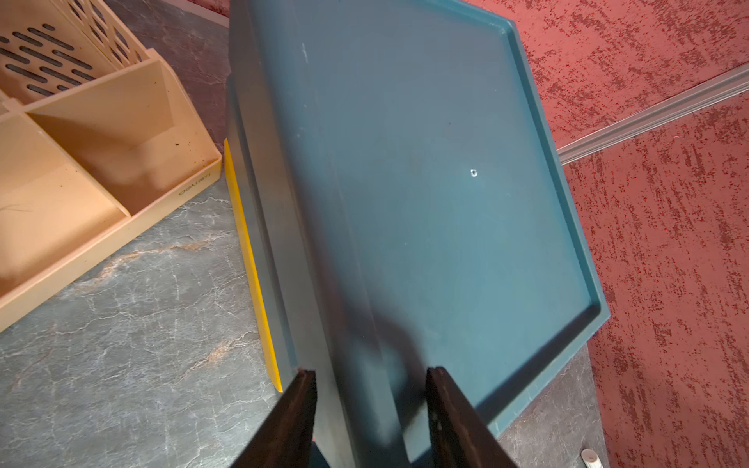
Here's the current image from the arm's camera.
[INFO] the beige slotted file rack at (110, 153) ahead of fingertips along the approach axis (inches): 7
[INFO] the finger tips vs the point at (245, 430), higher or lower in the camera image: higher
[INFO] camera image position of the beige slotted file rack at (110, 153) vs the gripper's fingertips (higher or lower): higher
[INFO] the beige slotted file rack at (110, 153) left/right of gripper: left
